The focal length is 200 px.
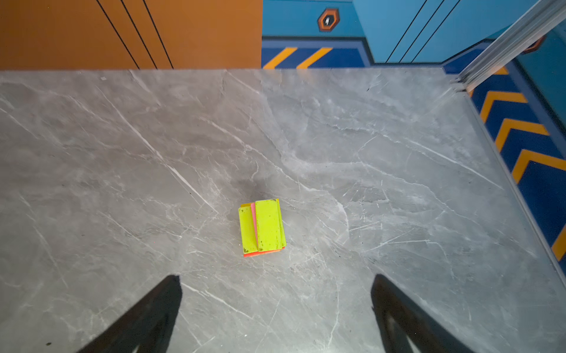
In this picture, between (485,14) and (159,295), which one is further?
(485,14)

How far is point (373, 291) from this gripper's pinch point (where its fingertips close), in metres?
0.048

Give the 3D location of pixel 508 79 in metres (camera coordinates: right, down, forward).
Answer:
(0.582, -0.217, 0.496)

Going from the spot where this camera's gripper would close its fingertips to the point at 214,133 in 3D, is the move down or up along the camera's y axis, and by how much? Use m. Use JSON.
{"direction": "up", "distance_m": 0.126}

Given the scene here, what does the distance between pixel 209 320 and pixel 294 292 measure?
0.447ft

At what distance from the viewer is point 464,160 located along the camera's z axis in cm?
44.6

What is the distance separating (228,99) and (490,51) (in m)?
0.664

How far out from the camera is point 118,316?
29.4cm

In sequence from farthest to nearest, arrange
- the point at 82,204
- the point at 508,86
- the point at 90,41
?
the point at 508,86 → the point at 90,41 → the point at 82,204

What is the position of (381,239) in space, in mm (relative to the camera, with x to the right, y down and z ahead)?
(197, 116, 368)

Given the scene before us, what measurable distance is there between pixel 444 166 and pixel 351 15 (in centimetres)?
36.0

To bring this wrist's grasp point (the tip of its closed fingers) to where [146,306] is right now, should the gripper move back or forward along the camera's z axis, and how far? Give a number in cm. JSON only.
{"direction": "back", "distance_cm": 2.2}

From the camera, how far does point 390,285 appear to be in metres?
0.083

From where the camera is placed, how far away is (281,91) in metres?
0.468

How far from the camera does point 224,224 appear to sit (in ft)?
1.155

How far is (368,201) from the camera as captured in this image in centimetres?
39.2

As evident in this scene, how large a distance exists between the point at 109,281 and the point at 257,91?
1.399ft

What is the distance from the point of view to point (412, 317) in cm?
6.9

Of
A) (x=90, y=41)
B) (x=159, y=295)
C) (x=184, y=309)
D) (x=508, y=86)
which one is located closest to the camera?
(x=159, y=295)

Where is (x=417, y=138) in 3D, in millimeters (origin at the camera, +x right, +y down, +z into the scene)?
(325, -73, 455)

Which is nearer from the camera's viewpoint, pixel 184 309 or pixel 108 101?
pixel 184 309

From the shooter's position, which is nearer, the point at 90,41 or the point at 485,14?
the point at 90,41

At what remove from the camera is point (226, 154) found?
0.399m

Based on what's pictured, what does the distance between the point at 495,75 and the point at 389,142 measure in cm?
37.5

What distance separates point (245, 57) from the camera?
0.454 m

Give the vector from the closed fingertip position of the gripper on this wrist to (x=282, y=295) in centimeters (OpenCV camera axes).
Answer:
(1.1, 13.5, 22.9)

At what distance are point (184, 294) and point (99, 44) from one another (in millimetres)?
474
